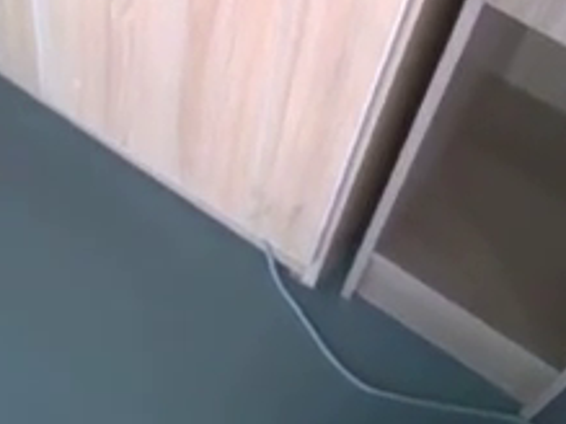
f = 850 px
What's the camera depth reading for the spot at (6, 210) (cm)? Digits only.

111.0

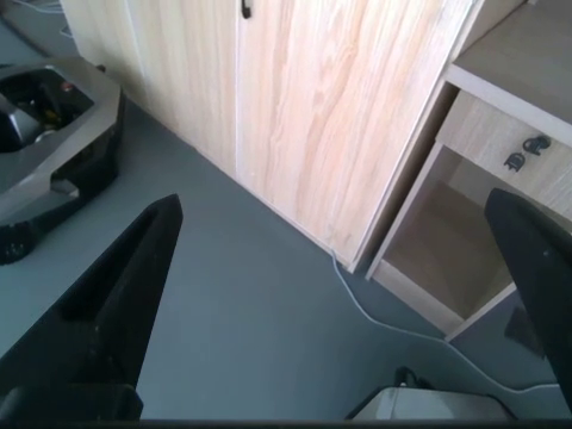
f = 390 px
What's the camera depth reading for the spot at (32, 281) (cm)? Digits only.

99.0

